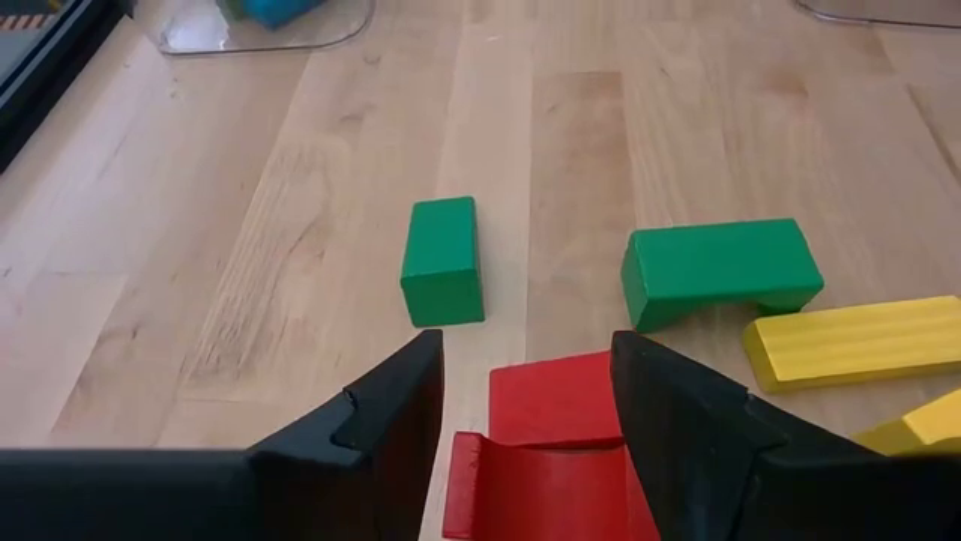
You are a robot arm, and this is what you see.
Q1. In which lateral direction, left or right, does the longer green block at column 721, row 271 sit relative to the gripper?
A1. right

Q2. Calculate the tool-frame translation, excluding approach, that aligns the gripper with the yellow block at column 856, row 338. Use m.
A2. right 0.119 metres, down 0.023 metres

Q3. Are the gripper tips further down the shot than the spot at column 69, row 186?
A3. yes

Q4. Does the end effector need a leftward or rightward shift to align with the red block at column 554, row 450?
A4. right

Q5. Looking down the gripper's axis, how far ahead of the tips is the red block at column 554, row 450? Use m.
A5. approximately 0.037 metres

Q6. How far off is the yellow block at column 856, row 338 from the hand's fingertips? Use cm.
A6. approximately 13.2 centimetres

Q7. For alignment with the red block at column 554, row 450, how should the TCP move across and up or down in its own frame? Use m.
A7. right 0.013 metres, down 0.056 metres

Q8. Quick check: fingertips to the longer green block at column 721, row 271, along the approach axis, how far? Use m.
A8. approximately 0.063 metres

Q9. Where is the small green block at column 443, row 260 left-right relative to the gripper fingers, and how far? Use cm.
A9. left 2.6 centimetres

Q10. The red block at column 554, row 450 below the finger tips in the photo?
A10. yes

